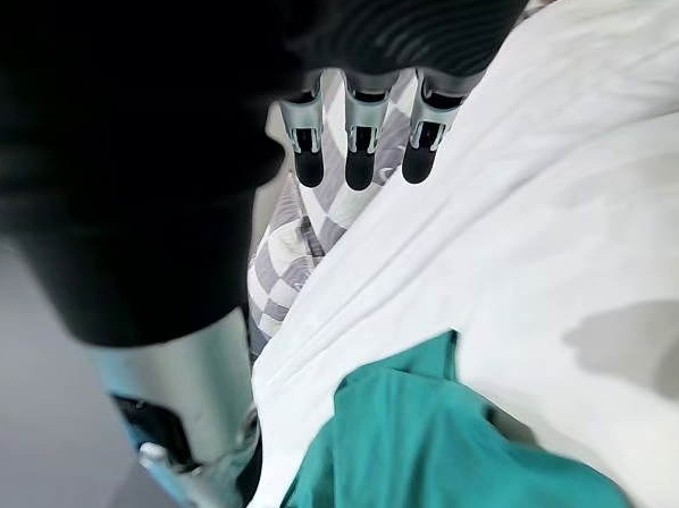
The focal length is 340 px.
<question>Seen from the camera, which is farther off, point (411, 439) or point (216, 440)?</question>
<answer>point (411, 439)</answer>
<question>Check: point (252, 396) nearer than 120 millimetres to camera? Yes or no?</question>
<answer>yes</answer>
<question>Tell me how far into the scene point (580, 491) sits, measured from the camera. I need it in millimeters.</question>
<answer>136</answer>
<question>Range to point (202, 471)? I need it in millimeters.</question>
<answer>70</answer>
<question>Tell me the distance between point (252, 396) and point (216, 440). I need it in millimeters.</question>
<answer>12</answer>
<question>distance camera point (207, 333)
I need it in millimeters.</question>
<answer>63</answer>
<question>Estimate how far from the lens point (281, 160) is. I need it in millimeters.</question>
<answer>62</answer>
